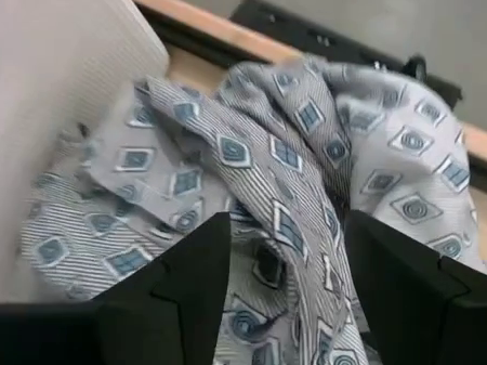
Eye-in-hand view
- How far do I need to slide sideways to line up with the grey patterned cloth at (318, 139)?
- right: 2.6 cm
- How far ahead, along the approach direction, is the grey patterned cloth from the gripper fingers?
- 12.5 cm
